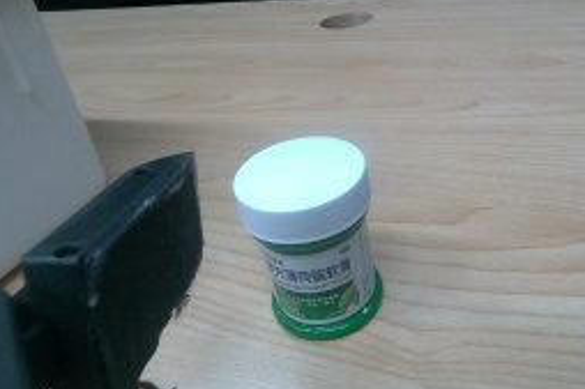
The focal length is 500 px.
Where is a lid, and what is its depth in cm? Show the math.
Position in the image: (302, 189)
Endpoints: (238, 203), (367, 177)
Size in pixels = √((367 − 238)² + (203 − 177)²) = 132 px
Real size ≈ 3.7 cm
Distance = focal length × real size / size in pixels = 500 × 3.7 / 132 = 14.0 cm
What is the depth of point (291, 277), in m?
0.152
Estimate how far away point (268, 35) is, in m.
0.456
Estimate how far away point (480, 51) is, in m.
0.358
